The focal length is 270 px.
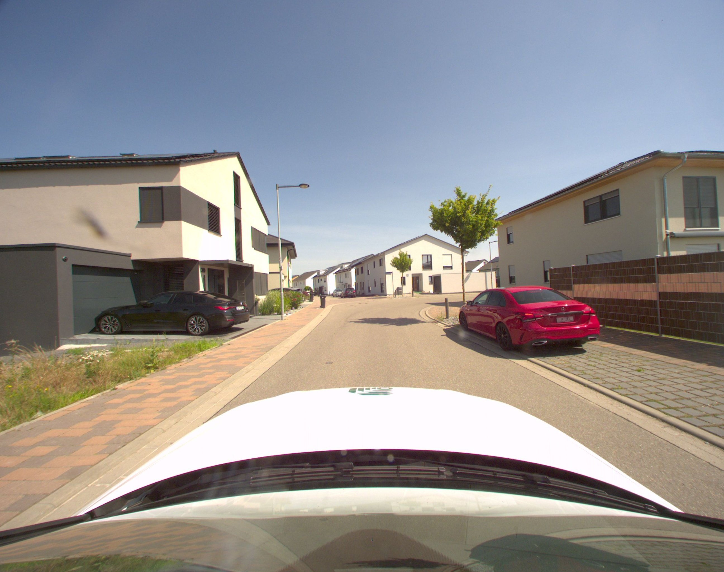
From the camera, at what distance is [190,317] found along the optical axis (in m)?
8.84

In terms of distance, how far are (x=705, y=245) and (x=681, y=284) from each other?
8709 mm

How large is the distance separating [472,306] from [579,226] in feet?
34.2

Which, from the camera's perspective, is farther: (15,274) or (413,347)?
(15,274)

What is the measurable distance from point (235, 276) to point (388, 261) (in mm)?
25870

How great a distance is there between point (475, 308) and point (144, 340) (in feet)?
32.2

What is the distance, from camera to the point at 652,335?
6.49m

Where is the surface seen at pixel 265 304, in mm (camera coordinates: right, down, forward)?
(-5727, 1107, 15294)

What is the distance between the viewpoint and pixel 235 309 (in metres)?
9.05

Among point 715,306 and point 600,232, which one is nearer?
point 715,306

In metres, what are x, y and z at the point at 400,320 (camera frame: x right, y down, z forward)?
(1.49, 1.61, 12.13)

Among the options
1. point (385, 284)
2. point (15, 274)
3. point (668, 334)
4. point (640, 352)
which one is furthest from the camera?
point (385, 284)

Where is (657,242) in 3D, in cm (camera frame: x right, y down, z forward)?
(1154, -166, 1076)

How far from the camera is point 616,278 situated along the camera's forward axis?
7462mm

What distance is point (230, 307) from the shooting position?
8.97m

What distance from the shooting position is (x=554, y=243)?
15558 mm

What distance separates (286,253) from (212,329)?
67.7 feet

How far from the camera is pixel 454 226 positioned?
439 inches

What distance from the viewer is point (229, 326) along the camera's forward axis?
881 cm

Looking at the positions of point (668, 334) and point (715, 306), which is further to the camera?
point (668, 334)

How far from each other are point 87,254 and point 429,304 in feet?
60.9

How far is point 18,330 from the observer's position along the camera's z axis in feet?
26.1

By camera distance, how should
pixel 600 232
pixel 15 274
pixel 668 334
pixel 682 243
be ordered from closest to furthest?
pixel 668 334, pixel 15 274, pixel 682 243, pixel 600 232
